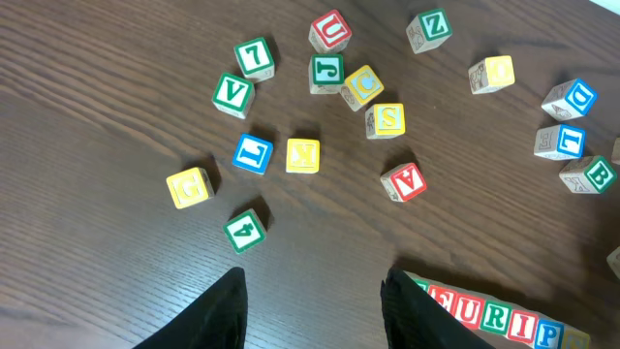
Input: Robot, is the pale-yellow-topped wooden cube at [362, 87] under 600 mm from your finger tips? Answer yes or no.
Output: Yes
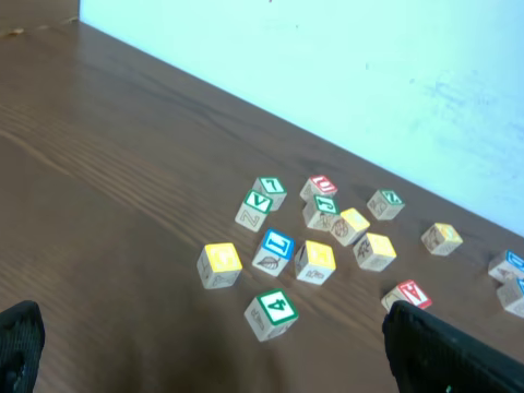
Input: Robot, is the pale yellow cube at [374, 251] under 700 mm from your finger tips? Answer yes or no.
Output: Yes
